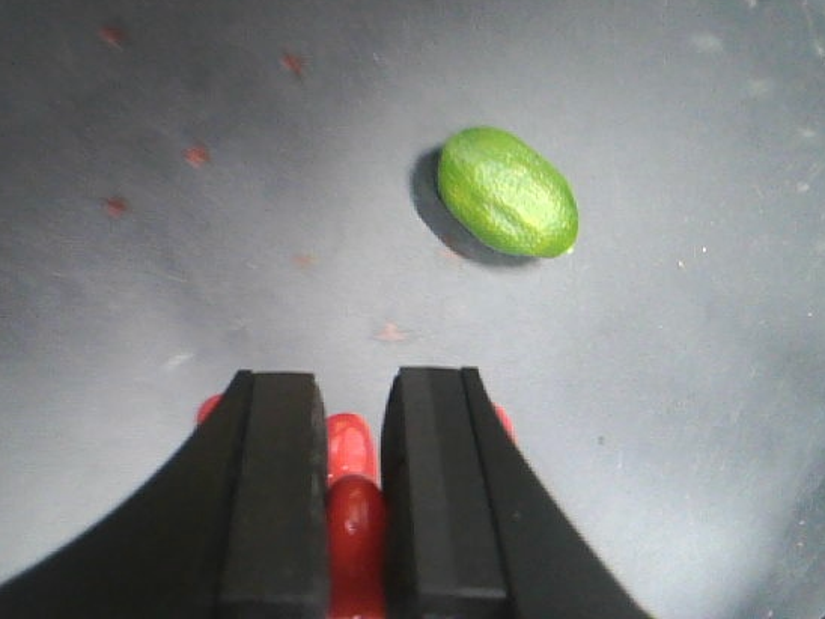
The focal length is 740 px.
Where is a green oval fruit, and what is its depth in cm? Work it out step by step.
Location: (509, 196)
Edges: (444, 144), (571, 246)
Apparent size = sqrt((571 - 444)^2 + (246 - 144)^2) = 163 px
Real size: about 8.2 cm
Distance from the camera = focal length * real size / apparent size = 740 * 8.2 / 163 = 37.2 cm
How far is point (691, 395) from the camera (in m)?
0.409
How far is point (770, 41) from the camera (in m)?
0.461
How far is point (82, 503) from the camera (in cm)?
35.0
